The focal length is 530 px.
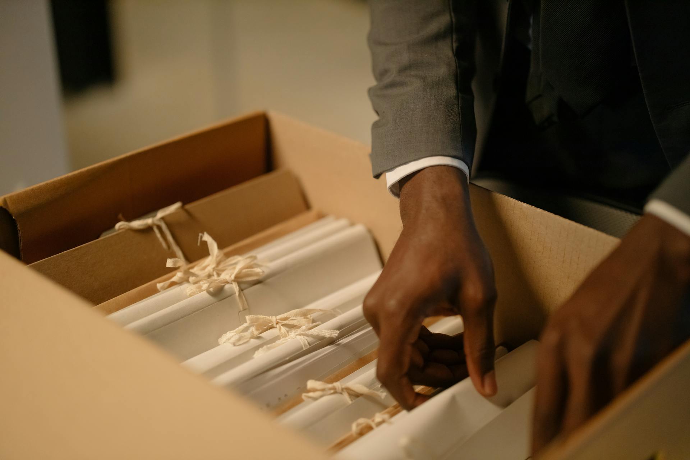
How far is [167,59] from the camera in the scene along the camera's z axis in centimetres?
257

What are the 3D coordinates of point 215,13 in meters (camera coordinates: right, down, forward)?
(-0.59, -0.99, 2.43)

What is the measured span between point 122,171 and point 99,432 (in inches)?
16.7

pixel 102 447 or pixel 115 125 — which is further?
pixel 115 125

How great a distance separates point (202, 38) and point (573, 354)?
2.52 meters

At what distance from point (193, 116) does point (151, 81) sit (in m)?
0.43

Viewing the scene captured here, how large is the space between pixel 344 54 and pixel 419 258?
6.13 feet

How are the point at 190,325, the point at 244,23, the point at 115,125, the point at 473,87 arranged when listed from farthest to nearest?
1. the point at 244,23
2. the point at 115,125
3. the point at 473,87
4. the point at 190,325

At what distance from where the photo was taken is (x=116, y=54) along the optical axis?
2.44 meters

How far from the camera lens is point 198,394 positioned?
1.11 feet

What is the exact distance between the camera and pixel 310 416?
1.58 ft

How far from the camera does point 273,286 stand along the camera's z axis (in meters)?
0.65

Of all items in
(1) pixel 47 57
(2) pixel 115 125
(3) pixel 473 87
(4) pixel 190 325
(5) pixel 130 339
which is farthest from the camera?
(2) pixel 115 125

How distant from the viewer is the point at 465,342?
17.1 inches

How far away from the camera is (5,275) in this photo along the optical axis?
45 cm

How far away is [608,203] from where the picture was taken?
68 cm

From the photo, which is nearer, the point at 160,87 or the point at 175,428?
the point at 175,428

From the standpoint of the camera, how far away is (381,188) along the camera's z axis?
716mm

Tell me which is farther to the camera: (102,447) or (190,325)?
(190,325)

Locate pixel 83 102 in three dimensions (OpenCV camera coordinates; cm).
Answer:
(-110, -54, 224)

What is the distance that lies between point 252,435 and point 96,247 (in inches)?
16.2

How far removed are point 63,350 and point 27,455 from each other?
0.24 ft

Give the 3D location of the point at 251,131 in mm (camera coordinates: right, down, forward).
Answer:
(-147, -154, 835)
